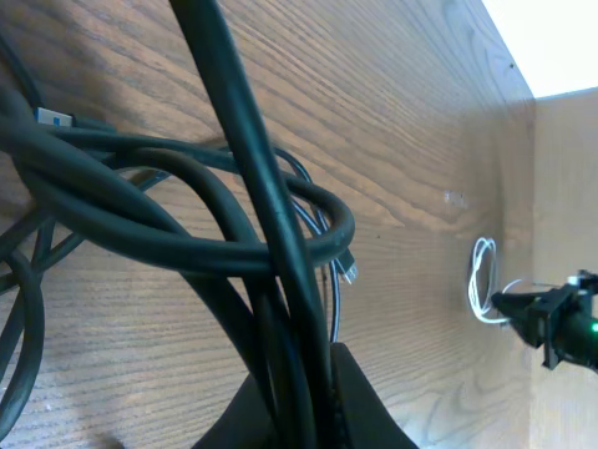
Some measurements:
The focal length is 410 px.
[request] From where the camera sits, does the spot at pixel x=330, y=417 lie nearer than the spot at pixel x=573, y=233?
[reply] Yes
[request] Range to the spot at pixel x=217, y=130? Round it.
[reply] About 0.21 meters
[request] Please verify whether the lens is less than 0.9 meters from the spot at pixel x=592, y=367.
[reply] Yes
